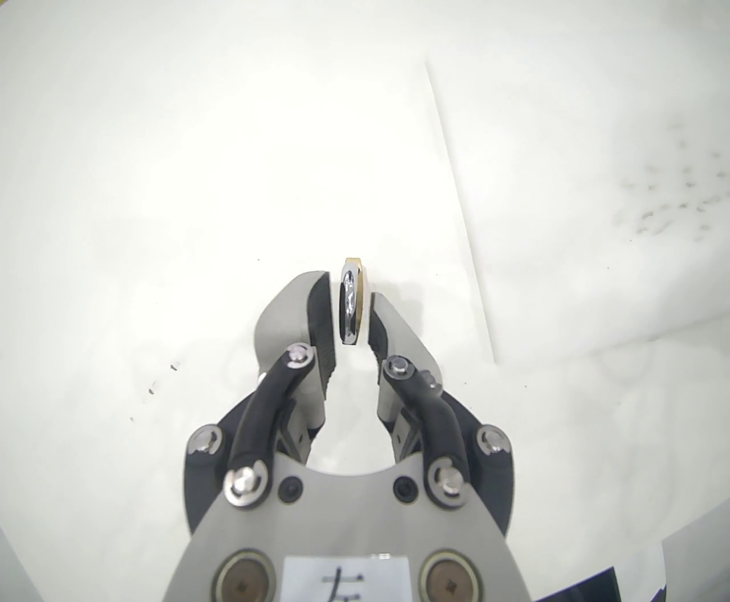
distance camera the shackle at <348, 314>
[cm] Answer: I'd estimate 9.6 centimetres.
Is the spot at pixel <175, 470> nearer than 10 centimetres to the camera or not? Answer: Nope.
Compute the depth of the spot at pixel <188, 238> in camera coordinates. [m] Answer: The spot at pixel <188, 238> sits about 0.168 metres away.
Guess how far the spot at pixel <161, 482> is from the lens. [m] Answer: 0.178 metres.
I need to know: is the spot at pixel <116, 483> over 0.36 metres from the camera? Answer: Nope.
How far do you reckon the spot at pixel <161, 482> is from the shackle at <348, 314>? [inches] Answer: Estimated: 7.8 inches.
